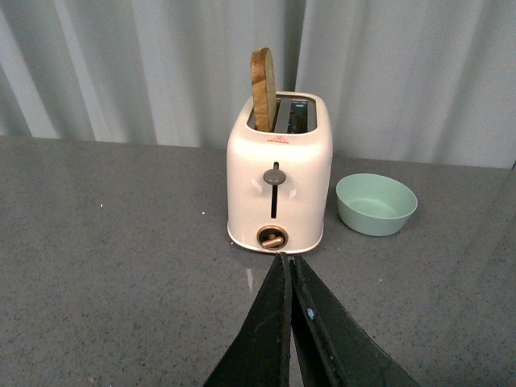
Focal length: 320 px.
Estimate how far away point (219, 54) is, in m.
0.603
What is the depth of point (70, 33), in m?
0.580
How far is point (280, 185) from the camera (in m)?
0.357
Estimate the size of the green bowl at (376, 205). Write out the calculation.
True span ≈ 11.4 cm
Opposite edges: (338, 204), (417, 204)
Apparent span = 417 - 338 = 79 px
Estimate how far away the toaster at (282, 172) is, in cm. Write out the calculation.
True span ≈ 11.8 cm
Opposite edges: (227, 172), (330, 172)
Apparent span = 330 - 227 = 103 px
Distance from the camera = focal length · true span / apparent span = 320 · 11.8 / 103 = 36.7 cm
